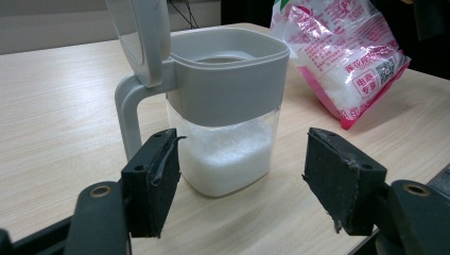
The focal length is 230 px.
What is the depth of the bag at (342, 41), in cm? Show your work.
Physical size ≈ 12.0 cm
Edge pixels: (301, 73), (380, 14)
Size in the image = √((380 - 301)² + (73 - 14)²) = 99 px
Distance = focal length × physical size / size in the image = 230 × 12.0 / 99 = 27.9 cm
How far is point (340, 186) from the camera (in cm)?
7.8
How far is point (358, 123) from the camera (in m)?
0.257
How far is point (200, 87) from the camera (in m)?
0.123
